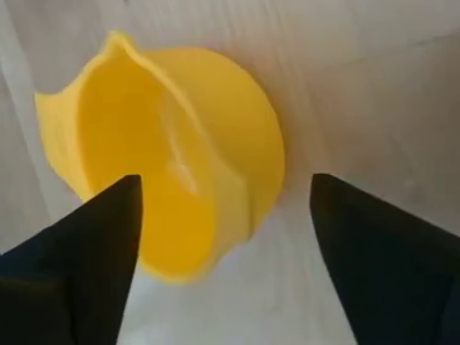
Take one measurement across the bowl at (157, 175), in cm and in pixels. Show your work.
True size ≈ 6.7 cm
Edge pixels: (96, 55), (248, 237)
Size in pixels = √((248 - 96)² + (237 - 55)²) = 237 px
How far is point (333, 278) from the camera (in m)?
0.092
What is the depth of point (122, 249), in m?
0.084
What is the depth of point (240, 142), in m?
0.105
